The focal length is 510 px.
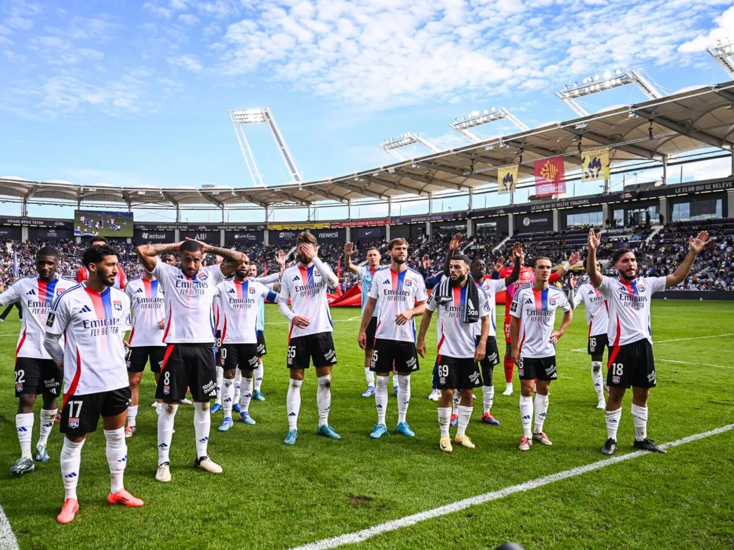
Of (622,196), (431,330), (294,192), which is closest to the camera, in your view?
(431,330)

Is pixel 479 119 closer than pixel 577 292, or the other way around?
pixel 577 292

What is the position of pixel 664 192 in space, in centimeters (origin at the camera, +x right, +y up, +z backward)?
(2415, 675, -4095)

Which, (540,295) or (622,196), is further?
(622,196)

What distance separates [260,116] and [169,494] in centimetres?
7334

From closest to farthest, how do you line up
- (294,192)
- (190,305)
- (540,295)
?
(190,305) < (540,295) < (294,192)

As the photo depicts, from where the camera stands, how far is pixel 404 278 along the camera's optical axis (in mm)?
6465

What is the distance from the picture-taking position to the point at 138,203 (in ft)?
205

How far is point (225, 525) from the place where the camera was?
395cm

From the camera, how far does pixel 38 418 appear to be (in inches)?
289

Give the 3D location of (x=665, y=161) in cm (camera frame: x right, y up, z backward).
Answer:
(2449, 927, -4129)

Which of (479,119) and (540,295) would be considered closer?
(540,295)

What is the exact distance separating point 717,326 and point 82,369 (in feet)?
68.8

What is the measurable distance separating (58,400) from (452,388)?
253 inches

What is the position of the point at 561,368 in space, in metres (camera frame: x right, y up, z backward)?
(4.20, -2.02, -10.95)

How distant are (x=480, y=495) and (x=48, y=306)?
4.66 m

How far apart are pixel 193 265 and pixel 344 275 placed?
39.4m

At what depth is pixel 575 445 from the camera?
594cm

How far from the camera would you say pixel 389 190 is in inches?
2238

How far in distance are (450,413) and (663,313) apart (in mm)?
22846

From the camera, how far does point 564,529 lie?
12.7ft

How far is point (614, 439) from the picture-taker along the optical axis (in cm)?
570

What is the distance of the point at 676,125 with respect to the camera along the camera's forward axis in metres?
33.7
